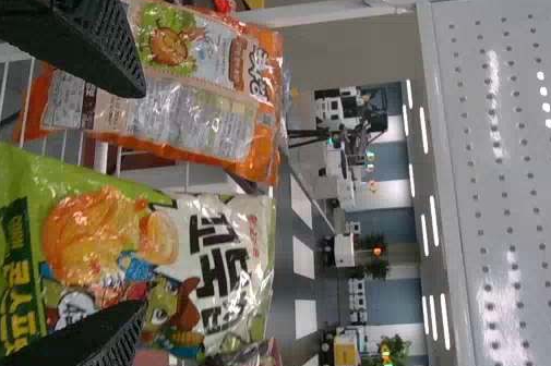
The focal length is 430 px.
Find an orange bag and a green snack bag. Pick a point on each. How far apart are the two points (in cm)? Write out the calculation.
Orange bag: at (208, 111), depth ≈ 40.1 cm
Green snack bag: at (78, 240), depth ≈ 31.7 cm
Offset in the image plane ≈ 13.6 cm
Depth offset = 40.1 - 31.7 = 8.4 cm
Total distance = sqrt(offset in the image plane^2 + depth offset^2) = sqrt(13.6^2 + 8.4^2) = 16.0 cm
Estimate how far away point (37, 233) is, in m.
0.305
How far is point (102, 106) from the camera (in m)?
0.365
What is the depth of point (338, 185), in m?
7.432
